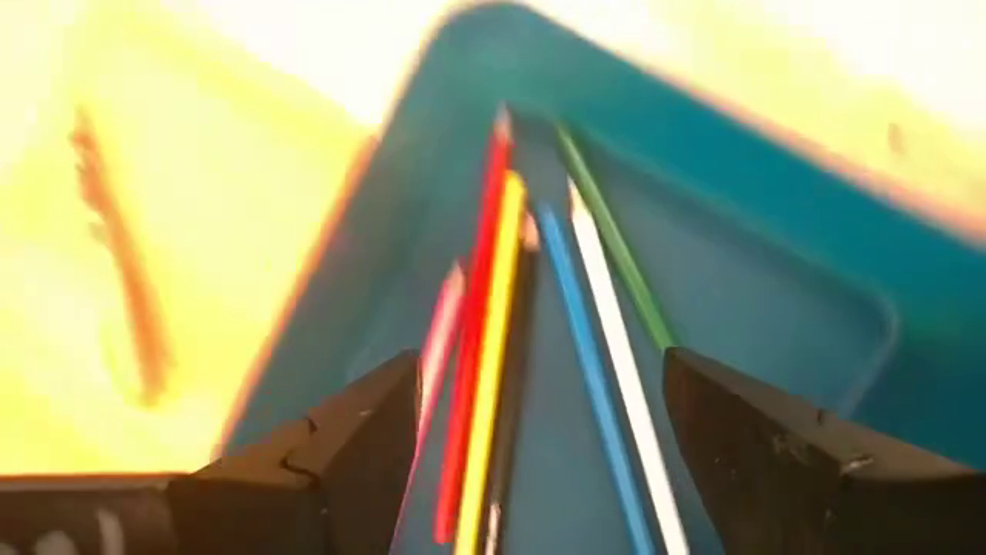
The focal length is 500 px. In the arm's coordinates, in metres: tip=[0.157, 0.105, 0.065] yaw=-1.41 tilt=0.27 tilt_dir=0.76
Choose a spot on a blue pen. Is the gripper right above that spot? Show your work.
Blue pen: pixel (556, 245)
Spot straight below the gripper: (555, 298)
Error right in the image: about -0.001 m
Error up in the image: about 0.020 m
Image right, in the arm's axes = (cos(yaw), sin(yaw)) = (cos(-1.41), sin(-1.41)) = (0.160, -0.987)
Image up, in the arm's axes = (-sin(yaw), cos(yaw)) = (0.987, 0.160)
Move = error right * image right + error up * image up = -0.001 * (0.160, -0.987) + 0.020 * (0.987, 0.160) = (0.020, 0.004) m
New position = tip + move = (0.157, 0.105) + (0.020, 0.004) = (0.177, 0.109) m
Length of the move = sqrt(0.020^2 + 0.004^2) = 0.02040 m
Lined up (within 0.02 m)? 0.02040 >= 0.02, so no
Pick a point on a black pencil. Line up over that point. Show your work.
Black pencil: pixel (518, 341)
Spot straight below the gripper: (555, 298)
Error right in the image: about -0.015 m
Error up in the image: about -0.017 m
Image right, in the arm's axes = (cos(yaw), sin(yaw)) = (cos(-1.41), sin(-1.41)) = (0.160, -0.987)
Image up, in the arm's axes = (-sin(yaw), cos(yaw)) = (0.987, 0.160)
Move = error right * image right + error up * image up = -0.015 * (0.160, -0.987) + (-0.017) * (0.987, 0.160) = (-0.019, 0.012) m
New position = tip + move = (0.157, 0.105) + (-0.019, 0.012) = (0.138, 0.117) m
Length of the move = sqrt((-0.019)^2 + 0.012^2) = 0.022 m
Lined up to begin with (within 0.02 m)? 0.022 >= 0.02, so no
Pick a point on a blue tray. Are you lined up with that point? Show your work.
Blue tray: pixel (817, 290)
Spot straight below the gripper: (555, 298)
Error right in the image: about 0.093 m
Error up in the image: about 0.006 m
Image right, in the arm's axes = (cos(yaw), sin(yaw)) = (cos(-1.41), sin(-1.41)) = (0.160, -0.987)
Image up, in the arm's axes = (-sin(yaw), cos(yaw)) = (0.987, 0.160)
Move = error right * image right + error up * image up = 0.093 * (0.160, -0.987) + 0.006 * (0.987, 0.160) = (0.021, -0.091) m
New position = tip + move = (0.157, 0.105) + (0.021, -0.091) = (0.178, 0.014) m
Length of the move = sqrt(0.021^2 + (-0.091)^2) = 0.093 m
Lined up (within 0.02 m)? 0.093 >= 0.02, so no
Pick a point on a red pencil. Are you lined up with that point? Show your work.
Red pencil: pixel (473, 309)
Spot straight below the gripper: (555, 298)
Error right in the image: about -0.032 m
Error up in the image: about -0.004 m
Image right, in the arm's axes = (cos(yaw), sin(yaw)) = (cos(-1.41), sin(-1.41)) = (0.160, -0.987)
Image up, in the arm's axes = (-sin(yaw), cos(yaw)) = (0.987, 0.160)
Move = error right * image right + error up * image up = -0.032 * (0.160, -0.987) + (-0.004) * (0.987, 0.160) = (-0.009, 0.031) m
New position = tip + move = (0.157, 0.105) + (-0.009, 0.031) = (0.148, 0.136) m
Length of the move = sqrt((-0.009)^2 + 0.031^2) = 0.032 m
Lined up (within 0.02 m)? 0.032 >= 0.02, so no
